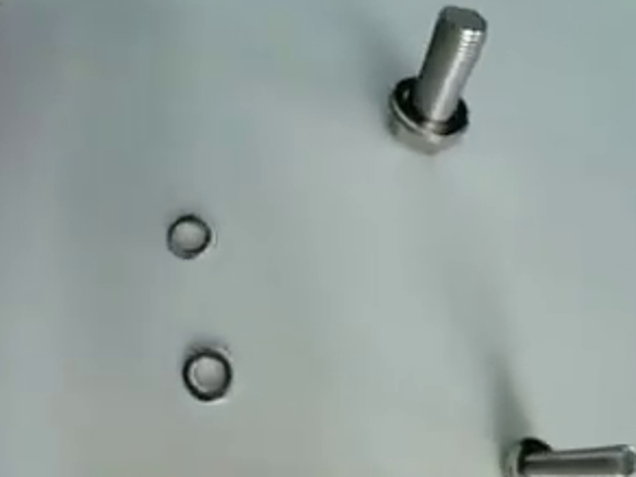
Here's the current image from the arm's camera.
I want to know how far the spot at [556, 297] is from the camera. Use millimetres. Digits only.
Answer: 176
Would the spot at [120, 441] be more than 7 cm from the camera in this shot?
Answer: yes
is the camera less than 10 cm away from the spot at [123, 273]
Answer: no
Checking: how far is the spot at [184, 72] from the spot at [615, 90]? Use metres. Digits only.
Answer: 0.266
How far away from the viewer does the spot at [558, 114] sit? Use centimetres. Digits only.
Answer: 22.7
